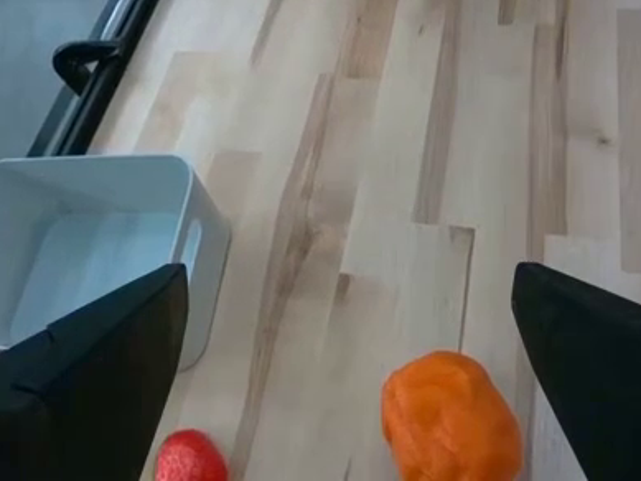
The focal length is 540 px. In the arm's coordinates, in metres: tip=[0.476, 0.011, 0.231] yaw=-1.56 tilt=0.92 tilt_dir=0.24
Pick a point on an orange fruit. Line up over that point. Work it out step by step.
Orange fruit: pixel (449, 415)
Spot straight below the gripper: (433, 411)
Offset right in the image ≈ 0.007 m
Offset up in the image ≈ -0.002 m
Image right, in the arm's axes = (cos(yaw), sin(yaw)) = (cos(-1.56), sin(-1.56)) = (0.011, -1.000)
Image up, in the arm's axes = (-sin(yaw), cos(yaw)) = (1.000, 0.011)
Move = offset right × image right + offset up × image up = 0.007 × (0.011, -1.000) + (-0.002) × (1.000, 0.011) = (-0.002, -0.007) m
Goal = tip + move = (0.476, 0.011) + (-0.002, -0.007) = (0.474, 0.004) m
Distance to move = √((-0.002)² + (-0.007)²) = 0.007 m
Lined up to begin with (within 0.02 m)? 0.007 < 0.02, so yes
